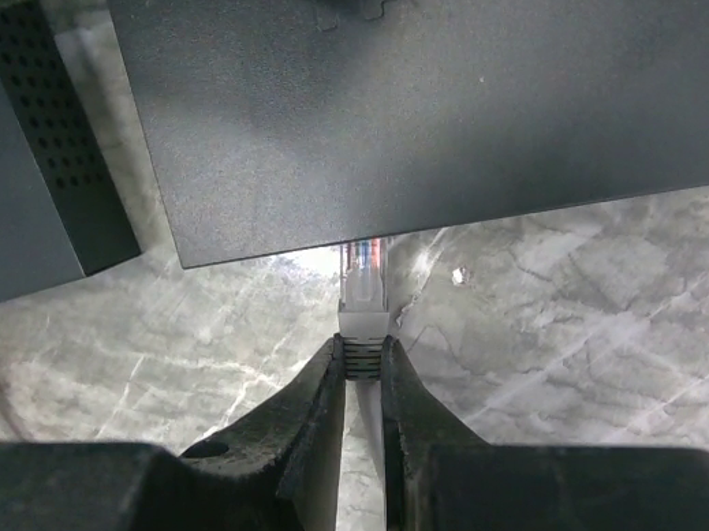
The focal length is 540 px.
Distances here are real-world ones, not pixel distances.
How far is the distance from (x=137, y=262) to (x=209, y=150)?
2.19 inches

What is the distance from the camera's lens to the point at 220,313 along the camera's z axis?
0.160 metres

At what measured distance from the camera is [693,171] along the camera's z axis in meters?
0.108

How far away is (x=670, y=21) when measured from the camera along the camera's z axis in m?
0.101

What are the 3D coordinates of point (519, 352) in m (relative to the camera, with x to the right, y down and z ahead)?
(0.046, 0.024, 0.146)

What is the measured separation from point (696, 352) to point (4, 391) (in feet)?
0.697

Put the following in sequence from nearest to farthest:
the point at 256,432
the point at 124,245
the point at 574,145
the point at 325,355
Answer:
the point at 256,432 < the point at 574,145 < the point at 325,355 < the point at 124,245

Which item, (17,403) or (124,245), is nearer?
(124,245)

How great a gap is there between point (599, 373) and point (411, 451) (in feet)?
0.300

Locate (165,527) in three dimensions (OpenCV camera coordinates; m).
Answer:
(-0.014, 0.019, 0.038)

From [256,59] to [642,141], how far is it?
0.082 m

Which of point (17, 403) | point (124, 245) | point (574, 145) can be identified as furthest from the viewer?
point (17, 403)

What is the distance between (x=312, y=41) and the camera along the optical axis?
11.2 centimetres

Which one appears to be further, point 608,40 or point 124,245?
point 124,245

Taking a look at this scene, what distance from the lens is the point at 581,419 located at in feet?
0.482

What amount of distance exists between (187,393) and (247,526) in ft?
0.403

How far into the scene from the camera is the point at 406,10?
0.354ft

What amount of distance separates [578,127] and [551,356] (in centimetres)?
6.5

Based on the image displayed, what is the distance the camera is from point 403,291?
0.148 meters

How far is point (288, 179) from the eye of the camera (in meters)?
0.121

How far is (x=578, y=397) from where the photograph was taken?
0.146m

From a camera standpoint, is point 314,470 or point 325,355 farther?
point 325,355

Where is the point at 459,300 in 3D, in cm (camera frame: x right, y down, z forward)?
(2.9, 1.0, 14.5)
